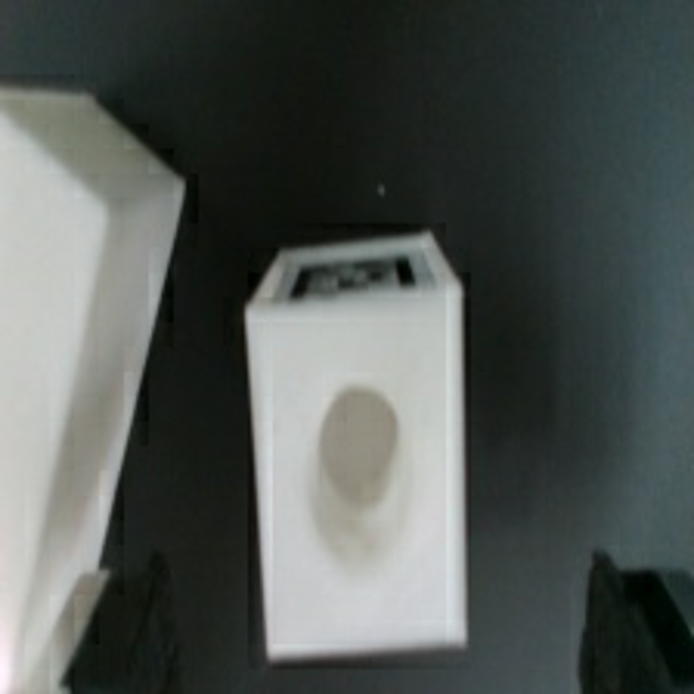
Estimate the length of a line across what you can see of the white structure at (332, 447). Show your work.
Actual size ≈ 3.1 cm
Edge pixels: (254, 452), (461, 439)
Size in pixels = √((461 - 254)² + (452 - 439)²) = 207 px
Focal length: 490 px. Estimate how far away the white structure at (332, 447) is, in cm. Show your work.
Depth = focal length × actual size / size in pixels = 490 × 3.1 / 207 = 7.3 cm
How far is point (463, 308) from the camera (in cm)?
10.0
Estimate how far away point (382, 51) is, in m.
0.094
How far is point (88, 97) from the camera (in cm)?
9.7
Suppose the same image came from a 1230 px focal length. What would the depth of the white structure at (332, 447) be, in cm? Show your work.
Depth = focal length × actual size / size in pixels = 1230 × 3.1 / 207 = 18.4 cm
